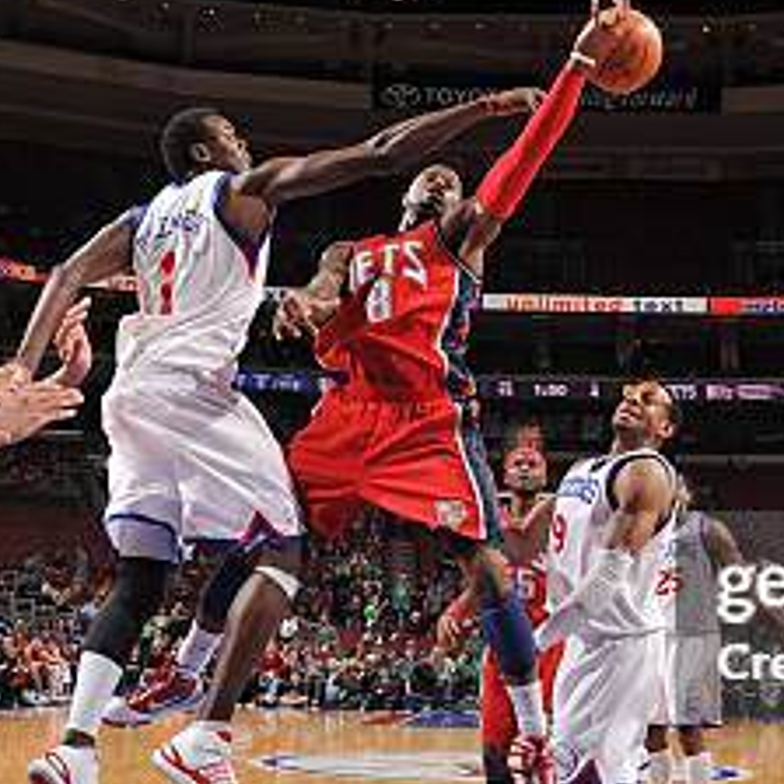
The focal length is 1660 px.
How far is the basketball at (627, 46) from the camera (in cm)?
519.1
